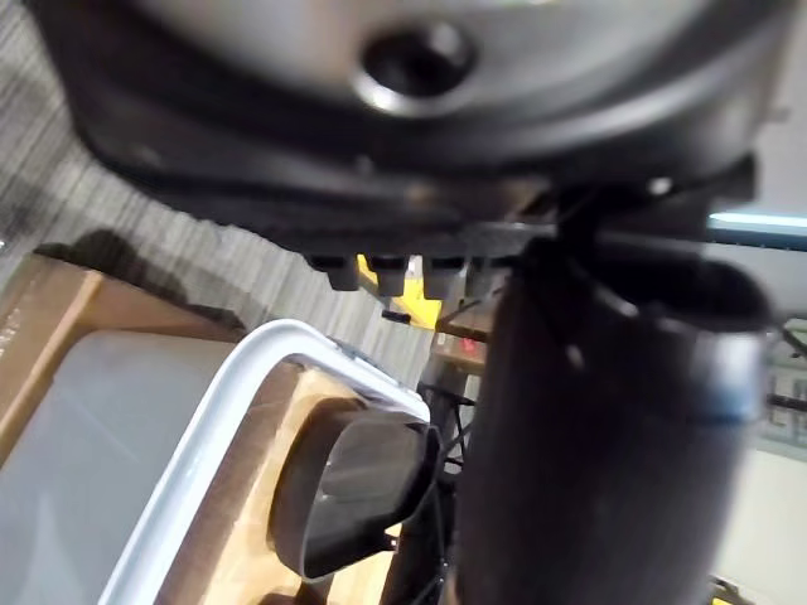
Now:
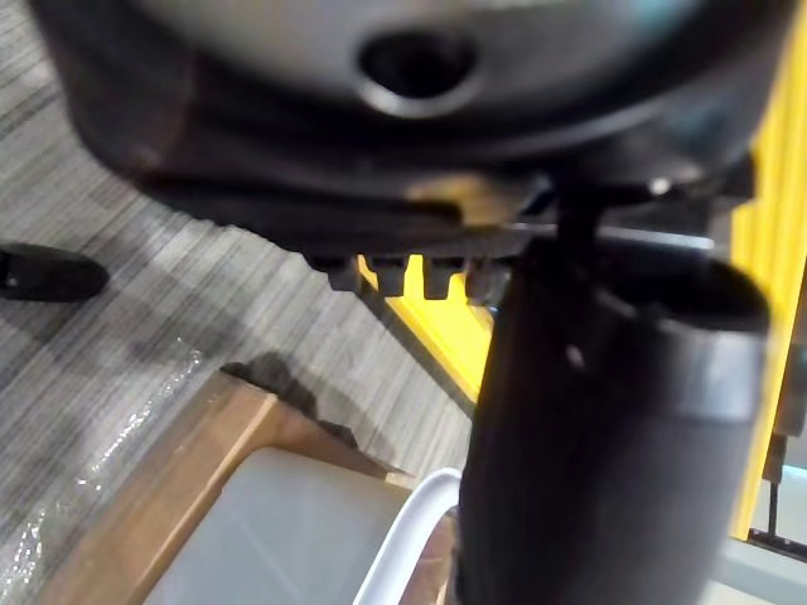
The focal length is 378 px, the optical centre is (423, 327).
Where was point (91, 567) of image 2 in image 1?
out of view
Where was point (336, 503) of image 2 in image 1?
[169, 368]
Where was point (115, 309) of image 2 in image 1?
out of view
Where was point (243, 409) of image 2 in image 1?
[61, 290]
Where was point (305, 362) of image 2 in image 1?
[155, 240]
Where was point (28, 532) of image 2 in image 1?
out of view
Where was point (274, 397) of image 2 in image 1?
[98, 276]
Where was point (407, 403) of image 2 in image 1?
[299, 283]
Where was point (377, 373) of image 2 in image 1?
[256, 251]
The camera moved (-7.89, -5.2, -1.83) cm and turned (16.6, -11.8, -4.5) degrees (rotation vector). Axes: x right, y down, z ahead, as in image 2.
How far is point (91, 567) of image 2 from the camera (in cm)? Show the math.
In image 1: out of view, so can't triangulate
Depth ~ 53.6 cm
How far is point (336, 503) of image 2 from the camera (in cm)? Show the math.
In image 1: (169, 368)
Lens distortion: small
Corrected for the turn = (169, 368) rotated by (-16.6, 11.8, 4.5) degrees = (251, 458)
Disparity in x = 251 - 336 = -85 px
Pixels from centre = 251 - 423 = -172 px
Depth = (focal length * move right - pixels from centre * move ahead) / disparity = (378 * (-7.89) - (-172) * (-1.83)) / (-85) = (-2982.42 - 314.76) / (-85) = -3297.18 / (-85) = 38.8 cm
